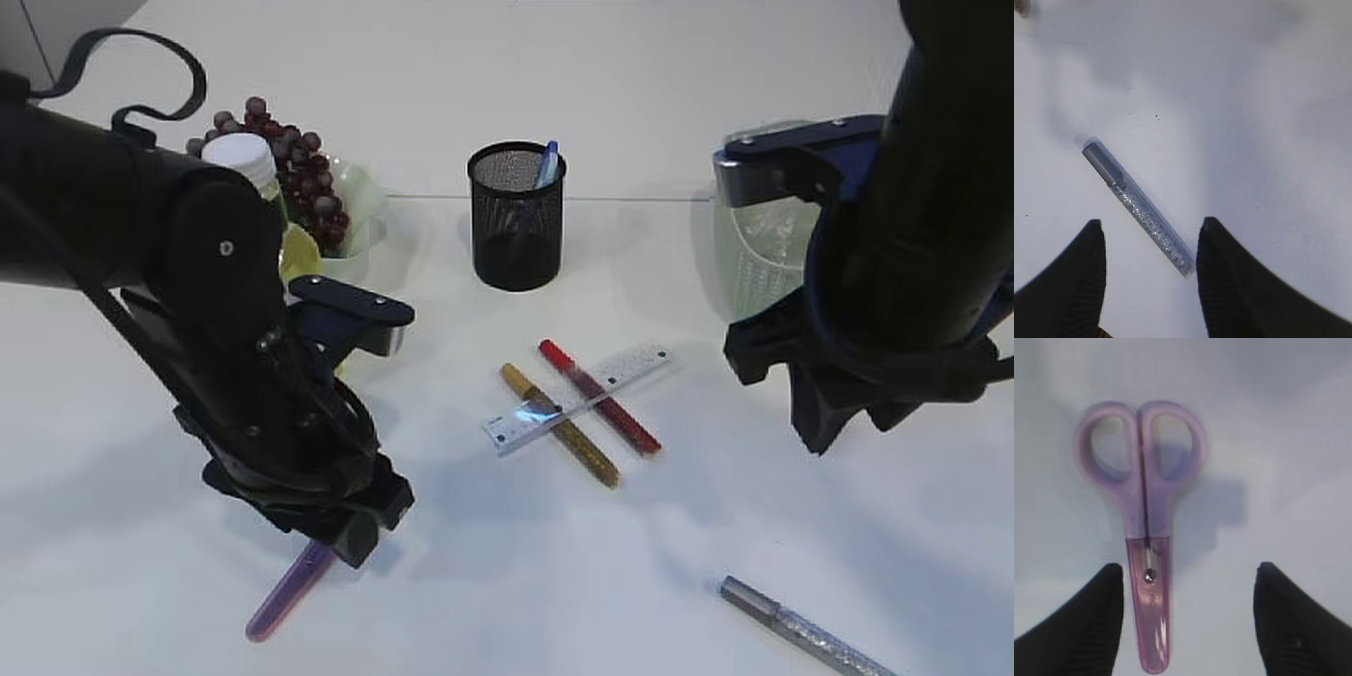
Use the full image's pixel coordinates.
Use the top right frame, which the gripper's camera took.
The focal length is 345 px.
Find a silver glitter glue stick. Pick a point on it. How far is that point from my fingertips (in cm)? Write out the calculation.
Where the fingertips would meet: pixel (1150, 228), depth: about 12.1 cm
Silver glitter glue stick: pixel (1138, 208), depth: about 25.2 cm
Ahead = object depth - fingertip depth = 25.2 - 12.1 = 13.1 cm
Right of the fingertips: about -1.0 cm
Down from the fingertips: about 1.3 cm
Distance = sqrt(ahead^2 + right^2 + down^2) = sqrt(13.1^2 + (-1.0)^2 + 1.3^2) = 13.2 cm
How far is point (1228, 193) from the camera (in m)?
0.26
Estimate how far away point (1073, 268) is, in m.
0.09
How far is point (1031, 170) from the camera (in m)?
0.25
